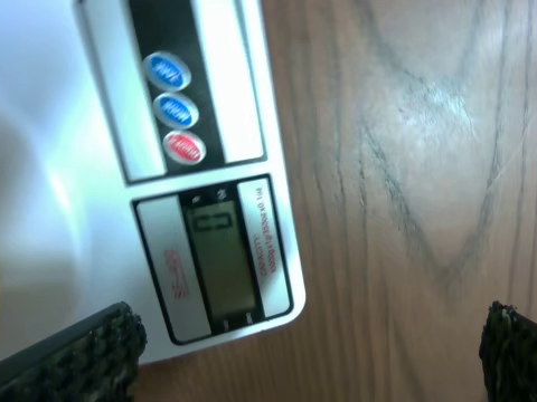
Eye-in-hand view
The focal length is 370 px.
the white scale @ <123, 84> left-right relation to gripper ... Left.
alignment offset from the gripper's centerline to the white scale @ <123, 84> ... Left 0.070m, up 0.053m.
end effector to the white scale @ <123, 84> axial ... 0.067m.
